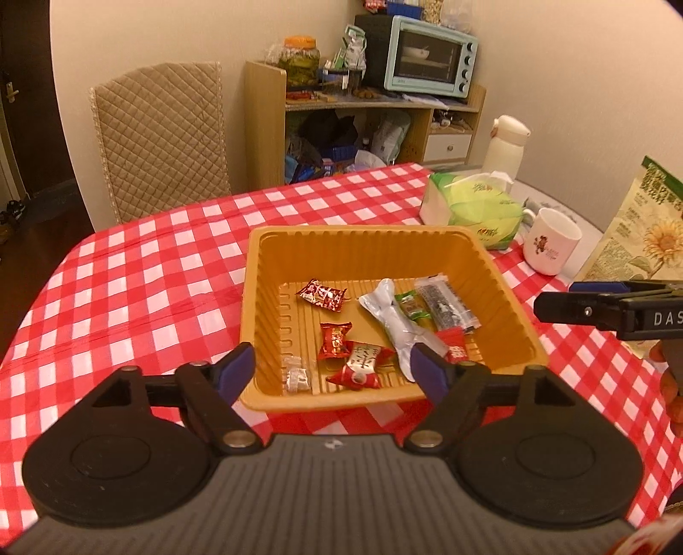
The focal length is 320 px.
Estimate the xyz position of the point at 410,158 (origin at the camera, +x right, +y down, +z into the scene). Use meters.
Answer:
(0.316, -0.456, 1.222)

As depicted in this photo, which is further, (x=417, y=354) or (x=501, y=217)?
(x=501, y=217)

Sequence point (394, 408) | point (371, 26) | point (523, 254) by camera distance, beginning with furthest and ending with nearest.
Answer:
point (371, 26)
point (523, 254)
point (394, 408)

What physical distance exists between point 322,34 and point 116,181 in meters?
0.948

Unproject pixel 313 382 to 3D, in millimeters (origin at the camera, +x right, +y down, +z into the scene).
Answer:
(-19, 105, 284)

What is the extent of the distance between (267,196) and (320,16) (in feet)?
3.237

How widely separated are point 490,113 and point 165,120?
1.252 m

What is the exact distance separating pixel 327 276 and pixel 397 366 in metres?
0.138

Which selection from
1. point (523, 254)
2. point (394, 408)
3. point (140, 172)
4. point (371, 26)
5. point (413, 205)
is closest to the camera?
point (394, 408)

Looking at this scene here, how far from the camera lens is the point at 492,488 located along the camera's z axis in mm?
41

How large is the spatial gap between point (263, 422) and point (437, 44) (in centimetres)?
132.4

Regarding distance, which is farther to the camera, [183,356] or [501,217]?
[501,217]

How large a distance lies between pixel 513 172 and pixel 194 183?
945 mm

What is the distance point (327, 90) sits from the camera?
96.3 centimetres

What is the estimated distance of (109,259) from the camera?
378 mm

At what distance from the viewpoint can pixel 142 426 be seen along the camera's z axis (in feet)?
0.188

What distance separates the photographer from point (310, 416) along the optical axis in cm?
26.0

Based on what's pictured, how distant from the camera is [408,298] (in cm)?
35.3

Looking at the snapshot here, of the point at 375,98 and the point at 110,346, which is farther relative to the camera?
the point at 375,98

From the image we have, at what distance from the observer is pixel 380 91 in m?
1.050

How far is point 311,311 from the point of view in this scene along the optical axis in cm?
34.9

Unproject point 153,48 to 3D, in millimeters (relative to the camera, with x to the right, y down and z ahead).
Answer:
(-623, -767, 772)

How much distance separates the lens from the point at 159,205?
95.3 cm
